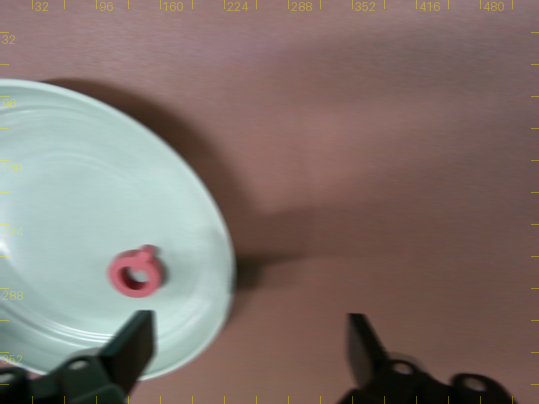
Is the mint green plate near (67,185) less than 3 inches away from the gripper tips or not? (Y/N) N
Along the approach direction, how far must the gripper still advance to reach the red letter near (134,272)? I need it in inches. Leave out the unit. 2.0
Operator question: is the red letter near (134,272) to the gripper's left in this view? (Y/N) Y
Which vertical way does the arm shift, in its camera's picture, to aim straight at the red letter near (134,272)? up
